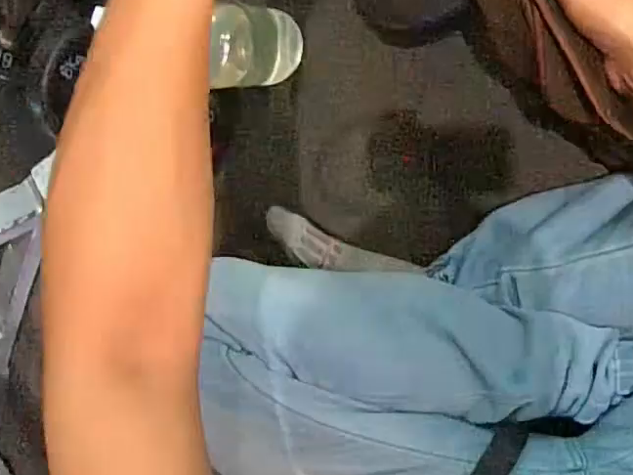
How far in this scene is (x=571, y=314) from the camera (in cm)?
43.1

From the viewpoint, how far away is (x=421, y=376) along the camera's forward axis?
1.440 ft

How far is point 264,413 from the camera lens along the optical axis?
1.415 feet

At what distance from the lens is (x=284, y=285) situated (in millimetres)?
466

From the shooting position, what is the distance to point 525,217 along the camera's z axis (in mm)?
461

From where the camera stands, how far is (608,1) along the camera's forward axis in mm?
292

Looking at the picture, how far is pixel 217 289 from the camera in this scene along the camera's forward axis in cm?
44.9
